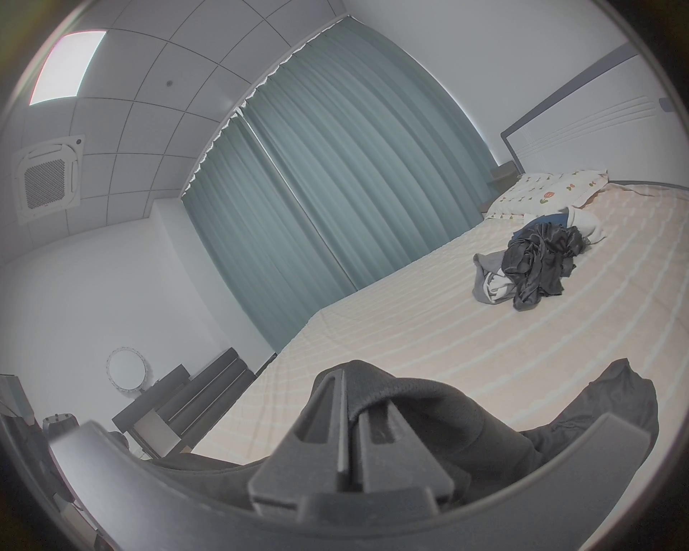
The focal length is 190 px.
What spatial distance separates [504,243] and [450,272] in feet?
0.873

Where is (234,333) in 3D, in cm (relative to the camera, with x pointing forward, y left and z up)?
(218.3, 144.4, -75.6)

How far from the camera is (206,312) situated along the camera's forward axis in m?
2.007

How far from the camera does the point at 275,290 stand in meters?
2.152

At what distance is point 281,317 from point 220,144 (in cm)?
234.5

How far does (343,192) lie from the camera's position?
1.584m

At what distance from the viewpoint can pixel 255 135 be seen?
1600 mm

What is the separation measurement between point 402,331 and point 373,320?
0.228 metres

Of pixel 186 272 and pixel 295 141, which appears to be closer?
pixel 295 141

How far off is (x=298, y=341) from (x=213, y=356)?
1.560 meters

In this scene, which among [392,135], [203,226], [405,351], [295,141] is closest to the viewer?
[405,351]

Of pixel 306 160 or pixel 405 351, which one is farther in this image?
pixel 306 160

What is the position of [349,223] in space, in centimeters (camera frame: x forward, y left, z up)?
(166.3, -4.9, 47.7)

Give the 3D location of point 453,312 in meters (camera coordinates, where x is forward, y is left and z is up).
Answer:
(0.512, -0.333, -0.111)

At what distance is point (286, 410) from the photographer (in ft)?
1.725

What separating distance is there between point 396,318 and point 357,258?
1.099 metres

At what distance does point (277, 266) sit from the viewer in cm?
203.5

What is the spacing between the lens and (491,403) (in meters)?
0.219

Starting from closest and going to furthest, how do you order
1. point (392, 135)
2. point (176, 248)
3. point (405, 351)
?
point (405, 351), point (392, 135), point (176, 248)

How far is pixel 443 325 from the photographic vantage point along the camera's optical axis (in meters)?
0.488

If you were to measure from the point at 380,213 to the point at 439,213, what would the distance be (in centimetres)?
50.8

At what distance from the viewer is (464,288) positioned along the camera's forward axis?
577 mm

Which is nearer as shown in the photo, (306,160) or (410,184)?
(410,184)
